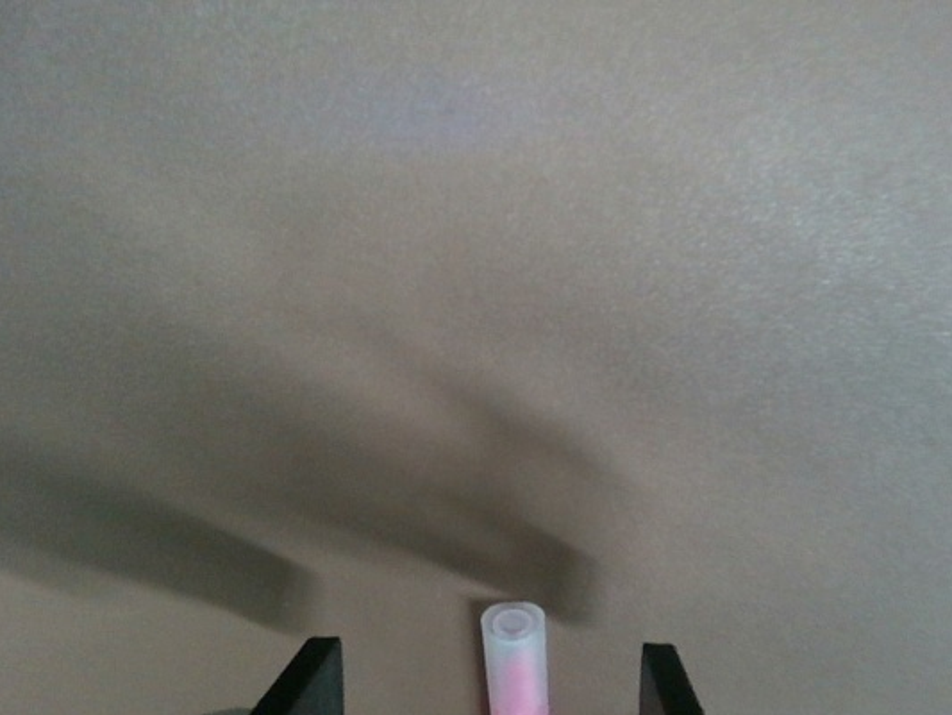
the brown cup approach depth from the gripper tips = not visible
